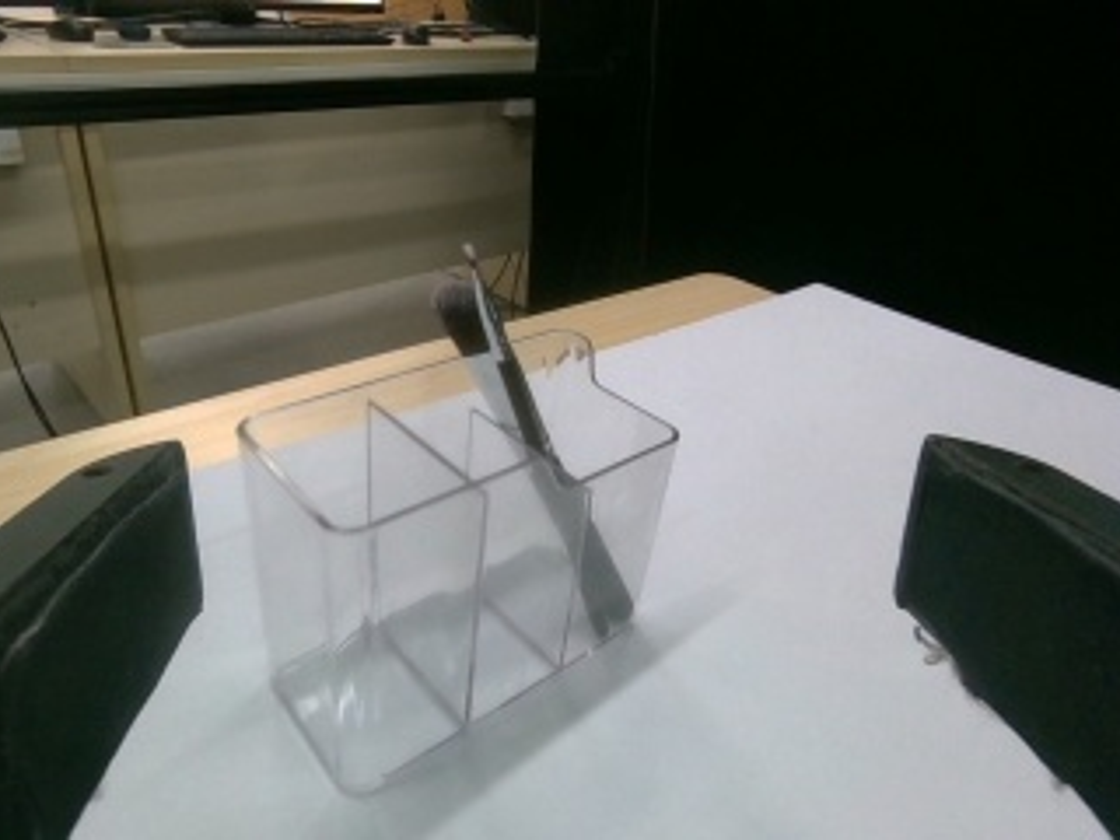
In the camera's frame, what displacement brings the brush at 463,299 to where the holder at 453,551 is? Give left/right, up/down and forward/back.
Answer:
0.002m left, 0.071m down and 0.034m back
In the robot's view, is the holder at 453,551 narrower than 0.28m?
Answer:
Yes
